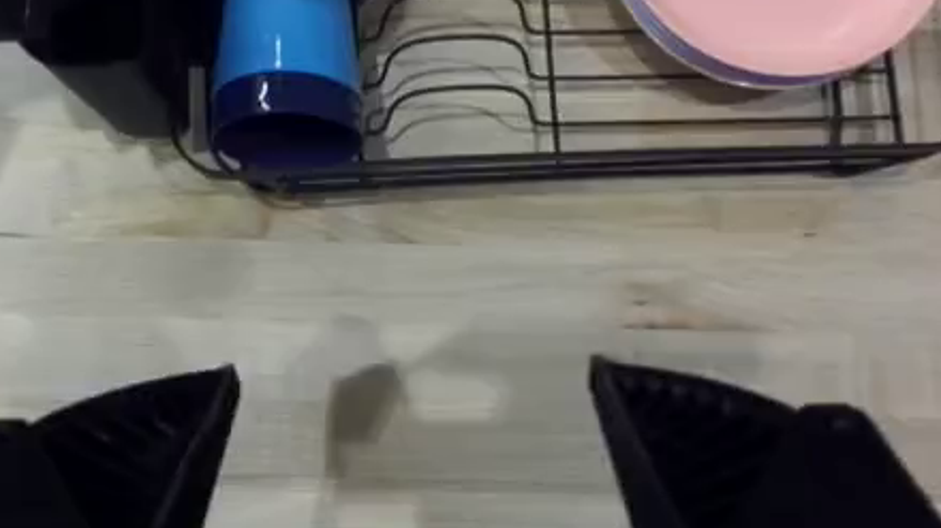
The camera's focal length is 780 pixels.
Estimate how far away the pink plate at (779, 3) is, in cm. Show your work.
True size ≈ 14.3 cm
Edge pixels: (631, 12), (927, 12)
Size in pixels = 927 − 631 = 296 px
Depth = focal length × true size / size in pixels = 780 × 14.3 / 296 = 37.7 cm
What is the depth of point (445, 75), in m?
0.447
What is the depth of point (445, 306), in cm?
43.2
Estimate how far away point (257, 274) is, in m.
0.436
